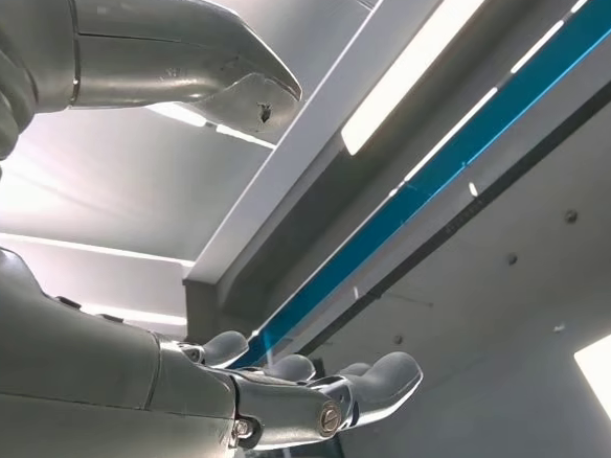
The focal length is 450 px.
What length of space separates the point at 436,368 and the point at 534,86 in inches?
45.47

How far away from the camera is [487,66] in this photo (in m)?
1.967

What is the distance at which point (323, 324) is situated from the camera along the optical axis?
1.940 m

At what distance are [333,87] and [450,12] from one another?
0.652m

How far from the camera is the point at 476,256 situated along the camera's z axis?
1.879 m

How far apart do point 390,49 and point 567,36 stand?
37.15 inches

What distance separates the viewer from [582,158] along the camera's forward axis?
167.1 centimetres

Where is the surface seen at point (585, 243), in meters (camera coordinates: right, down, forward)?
(0.990, 0.051, 1.600)

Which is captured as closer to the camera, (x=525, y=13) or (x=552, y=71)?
(x=552, y=71)

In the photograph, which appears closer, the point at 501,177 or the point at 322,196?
the point at 501,177

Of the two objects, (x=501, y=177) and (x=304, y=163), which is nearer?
(x=501, y=177)

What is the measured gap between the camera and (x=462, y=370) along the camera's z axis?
5.922 ft

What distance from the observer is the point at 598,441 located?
1416 millimetres

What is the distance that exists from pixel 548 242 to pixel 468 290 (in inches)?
14.20

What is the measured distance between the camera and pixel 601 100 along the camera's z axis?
4.678 ft

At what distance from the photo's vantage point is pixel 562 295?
63.47 inches

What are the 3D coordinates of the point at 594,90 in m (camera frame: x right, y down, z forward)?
(0.915, -0.438, 1.442)

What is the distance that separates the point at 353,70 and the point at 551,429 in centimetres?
163.3

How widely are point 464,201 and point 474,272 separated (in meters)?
0.392

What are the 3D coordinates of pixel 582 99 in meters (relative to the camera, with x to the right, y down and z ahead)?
(0.886, -0.414, 1.459)

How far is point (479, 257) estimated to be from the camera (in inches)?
73.53
